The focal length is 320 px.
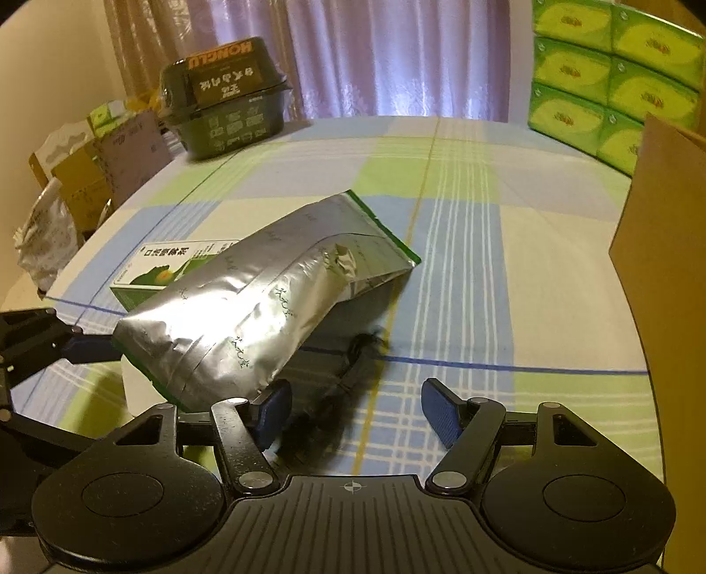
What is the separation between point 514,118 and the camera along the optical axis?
969 mm

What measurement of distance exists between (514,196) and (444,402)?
25.3 cm

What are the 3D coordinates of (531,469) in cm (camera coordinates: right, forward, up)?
(3.7, 5.5, -3.3)

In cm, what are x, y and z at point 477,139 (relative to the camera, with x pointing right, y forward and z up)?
(17.2, 38.9, 22.9)

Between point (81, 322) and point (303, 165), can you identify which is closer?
point (81, 322)

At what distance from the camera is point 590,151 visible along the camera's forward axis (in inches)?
13.37

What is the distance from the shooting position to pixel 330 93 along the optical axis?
3.785ft

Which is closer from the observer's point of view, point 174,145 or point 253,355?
point 253,355

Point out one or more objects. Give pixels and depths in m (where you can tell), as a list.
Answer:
- tabletop (463, 273): 0.218 m
- black cable (353, 358)

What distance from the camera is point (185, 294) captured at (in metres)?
0.138

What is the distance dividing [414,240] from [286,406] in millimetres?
171

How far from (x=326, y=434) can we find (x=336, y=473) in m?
0.021

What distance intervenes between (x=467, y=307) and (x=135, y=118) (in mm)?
1253

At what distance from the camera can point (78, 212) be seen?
0.796 metres

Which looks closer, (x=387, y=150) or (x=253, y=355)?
(x=253, y=355)

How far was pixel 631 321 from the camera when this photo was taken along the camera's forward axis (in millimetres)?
170

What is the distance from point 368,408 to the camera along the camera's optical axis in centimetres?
16.2

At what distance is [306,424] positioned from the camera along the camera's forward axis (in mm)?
158
